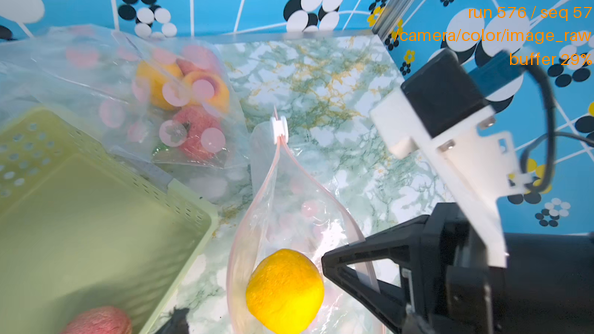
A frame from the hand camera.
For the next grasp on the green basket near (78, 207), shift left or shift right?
left
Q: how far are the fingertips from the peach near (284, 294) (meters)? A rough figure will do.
0.09
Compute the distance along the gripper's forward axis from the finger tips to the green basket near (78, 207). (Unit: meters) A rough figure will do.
0.19
